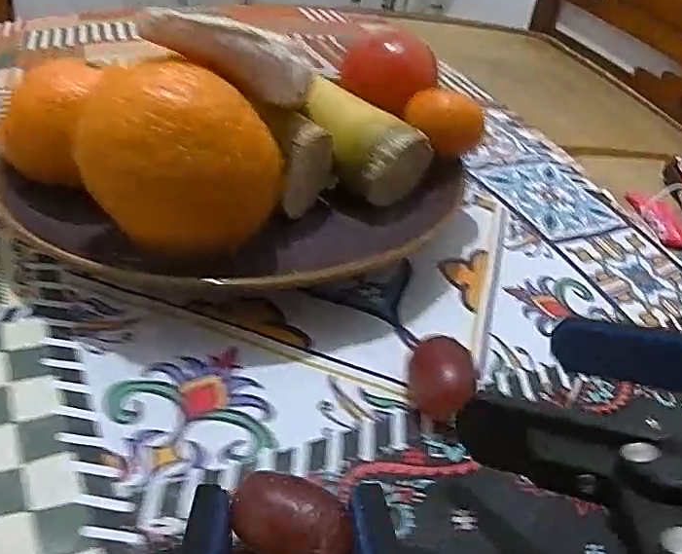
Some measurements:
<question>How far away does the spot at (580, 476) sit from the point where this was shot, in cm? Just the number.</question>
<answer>11.0</answer>
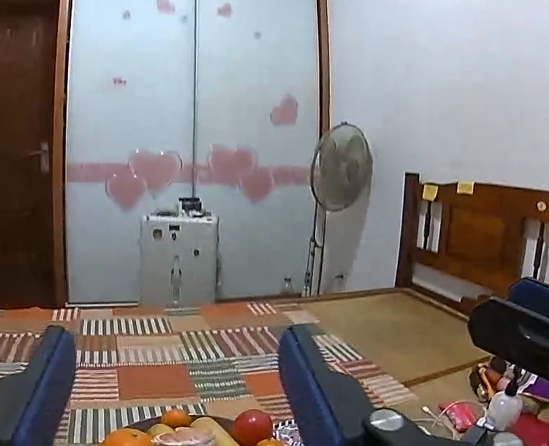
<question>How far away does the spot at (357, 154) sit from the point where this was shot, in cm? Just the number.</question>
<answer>210.6</answer>
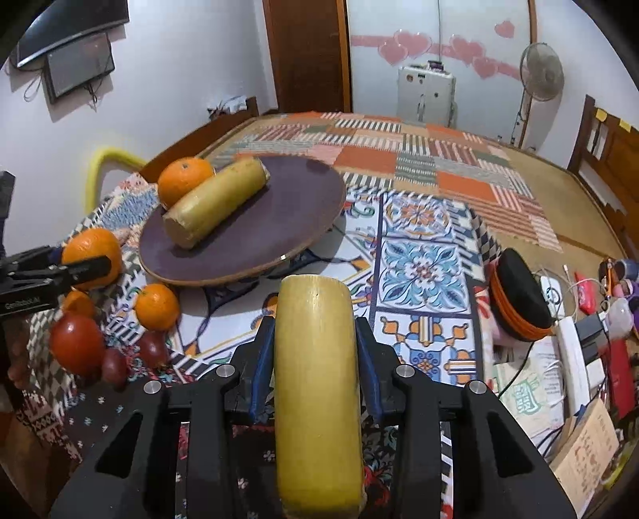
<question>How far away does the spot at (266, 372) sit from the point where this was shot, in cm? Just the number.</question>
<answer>8.7</answer>
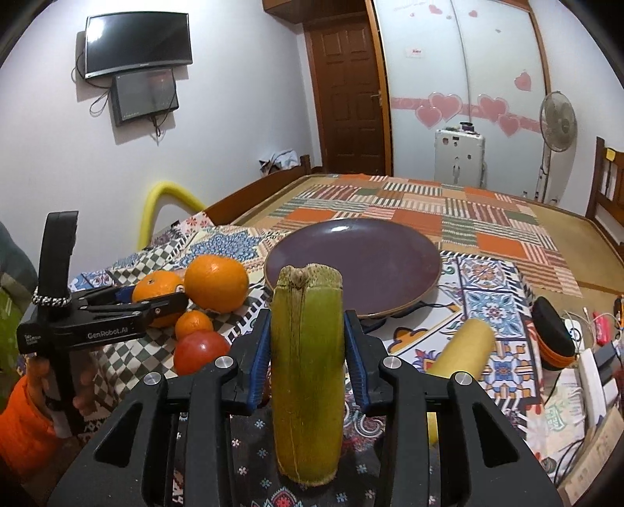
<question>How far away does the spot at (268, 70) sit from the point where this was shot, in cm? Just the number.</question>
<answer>175.0</answer>
